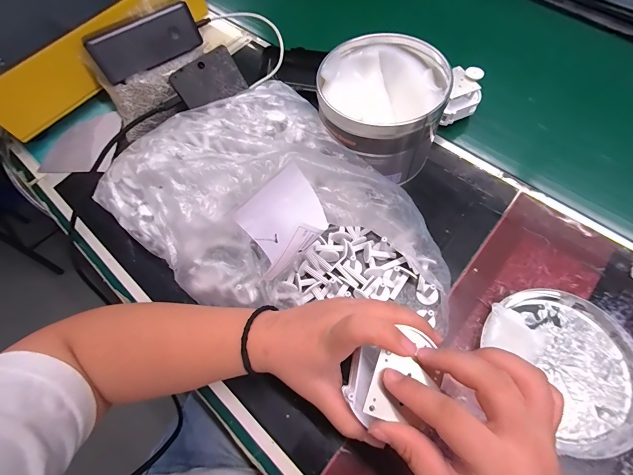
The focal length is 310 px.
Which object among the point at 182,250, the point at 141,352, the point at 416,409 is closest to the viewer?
the point at 416,409

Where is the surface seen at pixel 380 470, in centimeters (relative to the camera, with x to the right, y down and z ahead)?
(5.1, 18.8, 25.2)

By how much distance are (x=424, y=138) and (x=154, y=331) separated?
0.302 meters

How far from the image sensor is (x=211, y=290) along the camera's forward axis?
1.051 ft

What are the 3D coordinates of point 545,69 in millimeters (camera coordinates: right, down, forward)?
(330, -242, 451)

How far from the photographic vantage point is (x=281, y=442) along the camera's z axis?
26.6 cm

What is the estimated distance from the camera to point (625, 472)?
24.1 centimetres

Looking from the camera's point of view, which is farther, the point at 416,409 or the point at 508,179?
the point at 508,179

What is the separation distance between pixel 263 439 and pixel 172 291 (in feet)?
0.563

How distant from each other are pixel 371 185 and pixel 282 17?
1745 mm

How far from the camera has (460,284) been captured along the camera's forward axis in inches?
12.21

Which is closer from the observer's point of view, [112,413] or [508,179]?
[508,179]

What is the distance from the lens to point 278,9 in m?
1.572

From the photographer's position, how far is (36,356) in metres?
0.230

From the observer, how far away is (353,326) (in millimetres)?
184

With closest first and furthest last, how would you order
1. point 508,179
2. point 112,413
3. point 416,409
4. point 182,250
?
point 416,409, point 182,250, point 508,179, point 112,413

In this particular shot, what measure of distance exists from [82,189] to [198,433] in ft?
1.171

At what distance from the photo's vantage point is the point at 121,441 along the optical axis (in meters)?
0.406

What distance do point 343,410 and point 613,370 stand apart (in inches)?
9.61

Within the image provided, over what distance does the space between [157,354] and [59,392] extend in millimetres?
65

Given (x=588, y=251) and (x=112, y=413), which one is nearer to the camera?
(x=588, y=251)

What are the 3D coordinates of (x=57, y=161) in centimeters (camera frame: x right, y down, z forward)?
(-34.6, -10.2, 41.9)

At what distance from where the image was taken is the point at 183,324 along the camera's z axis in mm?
271
